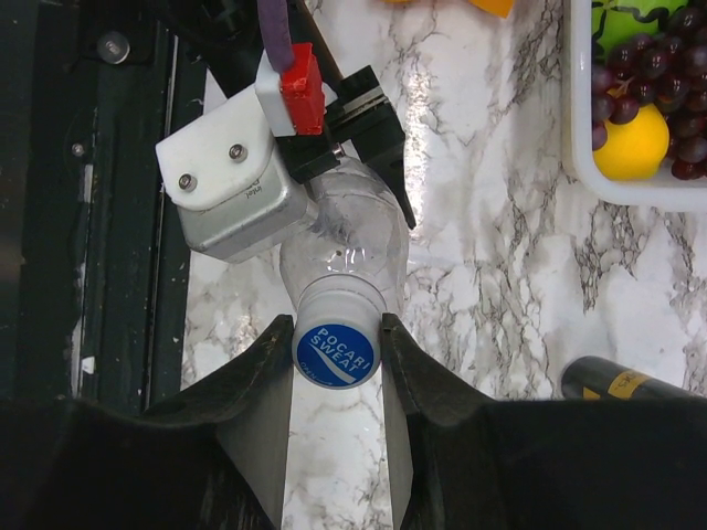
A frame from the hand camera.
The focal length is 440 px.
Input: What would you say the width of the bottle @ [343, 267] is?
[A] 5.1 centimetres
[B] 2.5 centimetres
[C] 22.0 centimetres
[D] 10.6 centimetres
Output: A
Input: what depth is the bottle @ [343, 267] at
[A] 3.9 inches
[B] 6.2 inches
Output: B
